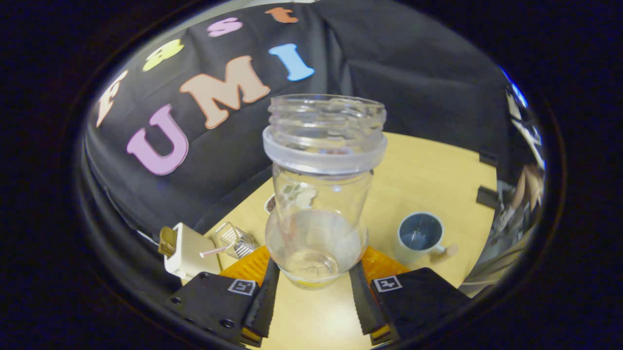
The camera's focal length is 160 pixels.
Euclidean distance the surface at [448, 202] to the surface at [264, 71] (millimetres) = 914
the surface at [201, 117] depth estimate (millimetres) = 488
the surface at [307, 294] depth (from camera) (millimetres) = 250
